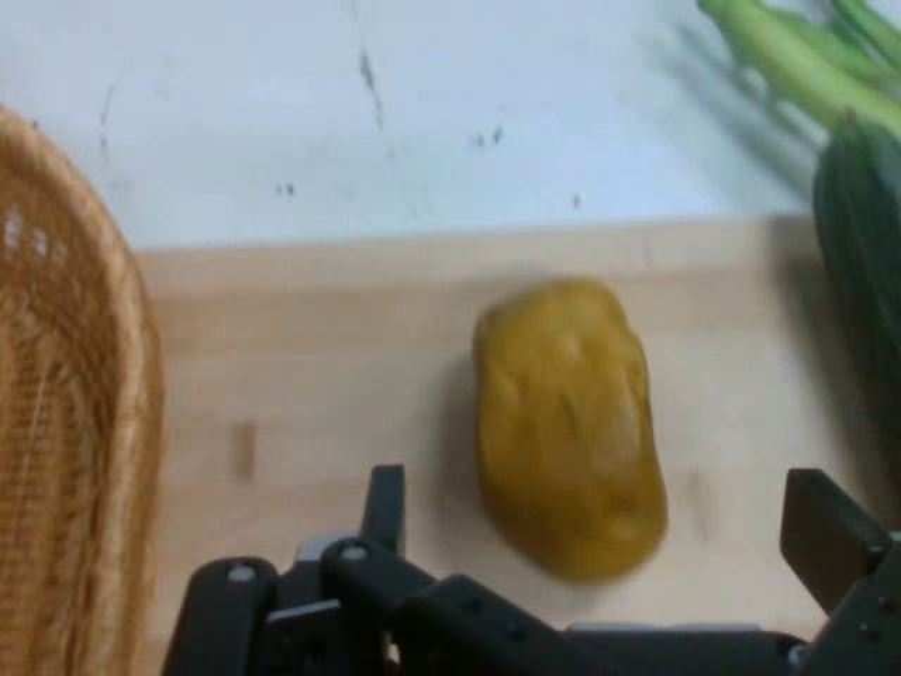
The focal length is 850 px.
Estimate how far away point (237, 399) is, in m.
0.308
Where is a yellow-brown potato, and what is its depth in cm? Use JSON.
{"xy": [572, 421], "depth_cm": 23.7}
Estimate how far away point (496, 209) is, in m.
0.345
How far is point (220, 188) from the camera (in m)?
0.357
